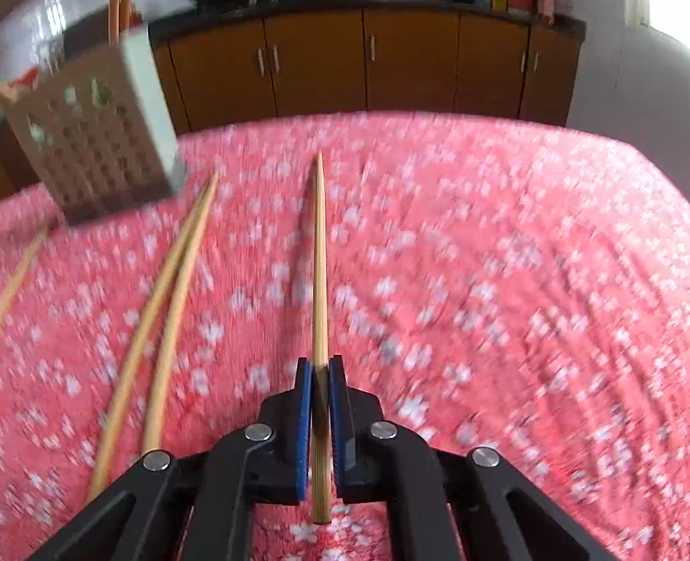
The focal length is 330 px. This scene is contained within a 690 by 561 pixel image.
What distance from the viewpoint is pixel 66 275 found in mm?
187

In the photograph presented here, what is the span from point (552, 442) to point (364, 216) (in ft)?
0.57

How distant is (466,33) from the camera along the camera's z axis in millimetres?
1033

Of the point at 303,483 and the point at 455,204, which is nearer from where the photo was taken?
the point at 303,483

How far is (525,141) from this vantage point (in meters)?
0.31

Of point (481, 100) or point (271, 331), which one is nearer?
point (271, 331)

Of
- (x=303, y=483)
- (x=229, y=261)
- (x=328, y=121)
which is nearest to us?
(x=303, y=483)

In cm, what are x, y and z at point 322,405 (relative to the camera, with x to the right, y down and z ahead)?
(-0.8, 4.6, 11.6)

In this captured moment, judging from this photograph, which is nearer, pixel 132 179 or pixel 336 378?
pixel 336 378

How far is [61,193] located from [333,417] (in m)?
0.29

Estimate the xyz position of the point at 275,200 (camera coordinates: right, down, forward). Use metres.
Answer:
(-0.050, -0.059, 0.231)

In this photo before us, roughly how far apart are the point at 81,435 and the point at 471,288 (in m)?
0.22

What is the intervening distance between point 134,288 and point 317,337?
128 mm

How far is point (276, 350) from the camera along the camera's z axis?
15.0cm

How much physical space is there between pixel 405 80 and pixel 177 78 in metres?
0.93

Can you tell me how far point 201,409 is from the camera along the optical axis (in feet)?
0.42

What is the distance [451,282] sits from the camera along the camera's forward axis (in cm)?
17.5

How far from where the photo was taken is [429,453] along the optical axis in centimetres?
7.0

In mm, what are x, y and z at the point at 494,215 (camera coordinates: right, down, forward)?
(109, -47, 218)

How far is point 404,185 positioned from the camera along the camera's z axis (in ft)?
0.79

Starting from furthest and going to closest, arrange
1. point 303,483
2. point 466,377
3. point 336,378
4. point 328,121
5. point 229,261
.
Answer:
point 328,121 > point 229,261 > point 466,377 > point 336,378 > point 303,483

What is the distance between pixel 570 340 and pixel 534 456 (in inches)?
2.72

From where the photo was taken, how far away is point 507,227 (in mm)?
208
